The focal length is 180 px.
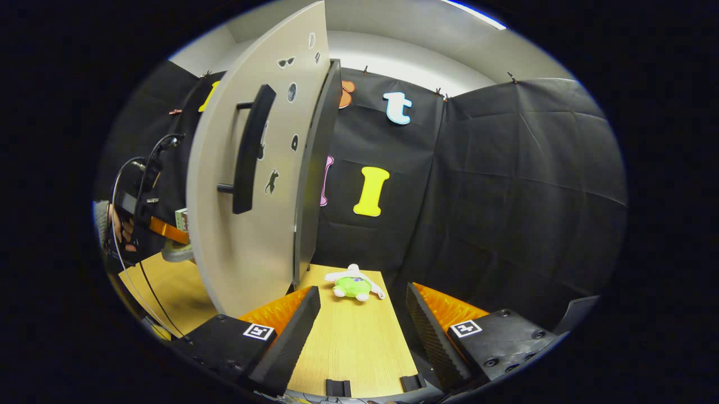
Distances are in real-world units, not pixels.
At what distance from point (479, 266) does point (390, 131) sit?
35.93 inches

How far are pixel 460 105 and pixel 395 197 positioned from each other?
806 millimetres

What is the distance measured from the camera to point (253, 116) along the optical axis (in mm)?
109

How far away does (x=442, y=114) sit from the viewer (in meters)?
0.968

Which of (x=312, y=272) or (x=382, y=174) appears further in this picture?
(x=382, y=174)

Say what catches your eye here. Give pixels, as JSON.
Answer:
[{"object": "door", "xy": [253, 185]}]

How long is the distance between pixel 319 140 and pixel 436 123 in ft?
2.890

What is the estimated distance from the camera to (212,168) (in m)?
0.108

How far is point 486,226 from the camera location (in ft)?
2.103

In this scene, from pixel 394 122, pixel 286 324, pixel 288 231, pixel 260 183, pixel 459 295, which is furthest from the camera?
pixel 394 122

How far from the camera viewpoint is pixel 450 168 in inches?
34.62

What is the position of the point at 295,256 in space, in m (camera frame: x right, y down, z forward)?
(-0.174, 0.151, 0.437)

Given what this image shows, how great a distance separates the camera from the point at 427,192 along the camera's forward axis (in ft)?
3.290

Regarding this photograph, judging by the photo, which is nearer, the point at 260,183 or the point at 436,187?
the point at 260,183

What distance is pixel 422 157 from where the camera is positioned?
98.5 centimetres

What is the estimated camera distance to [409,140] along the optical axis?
0.952 metres

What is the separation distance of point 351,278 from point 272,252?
36.8cm

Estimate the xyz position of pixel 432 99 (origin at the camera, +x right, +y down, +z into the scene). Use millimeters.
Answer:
(498, -843, 952)
